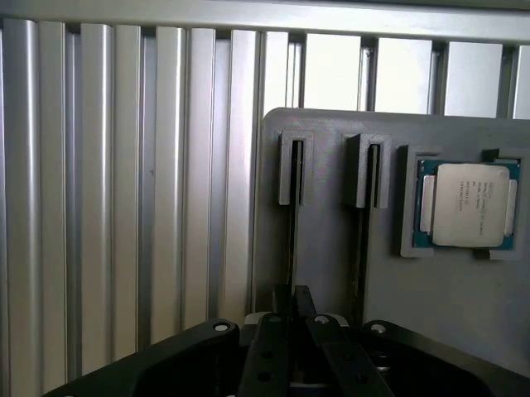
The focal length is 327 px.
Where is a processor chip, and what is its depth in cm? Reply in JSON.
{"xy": [469, 204], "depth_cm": 16.2}
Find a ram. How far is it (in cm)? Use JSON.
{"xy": [293, 240], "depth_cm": 16.7}
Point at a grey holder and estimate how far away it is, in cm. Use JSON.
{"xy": [331, 248], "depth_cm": 17.7}
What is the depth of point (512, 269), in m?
0.179
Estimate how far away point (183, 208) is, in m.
0.183
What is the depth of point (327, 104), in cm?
17.8
